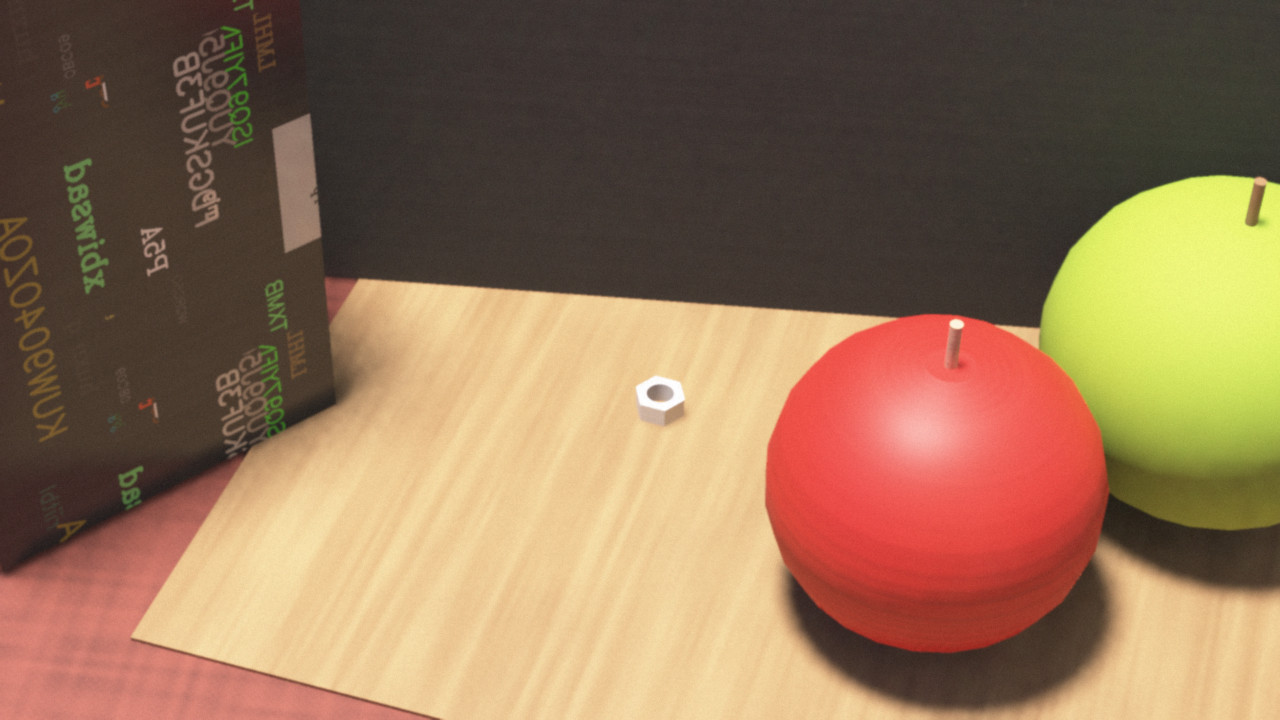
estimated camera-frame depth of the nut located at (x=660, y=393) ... 52.5 cm
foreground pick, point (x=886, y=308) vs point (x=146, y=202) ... point (x=146, y=202)
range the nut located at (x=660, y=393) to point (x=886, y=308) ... 6.0 cm
